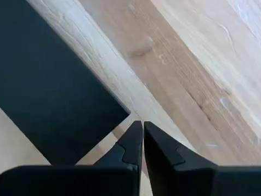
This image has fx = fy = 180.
Input: In this picture, how far from the camera is point 173,90? Roughly is fine. Spell it out.
Output: fourteen centimetres
Input: How distant is point 170,17 from point 209,124? Roughly is fine. Spell it out.
Output: nine centimetres
Input: How far into the scene is point 255,161, counting from the camera? Roughly is fine. Spell it out.
Output: fourteen centimetres
Input: Depth of point 209,128 from the viewer? Roughly is fine. Spell it out.
Output: fourteen centimetres
Input: what depth is point 137,59 at
Roughly is fine. Spell it out.
Output: fourteen centimetres
Input: What's the camera's distance to point 170,17? Roughly is fine. Spell it out.
Output: thirteen centimetres
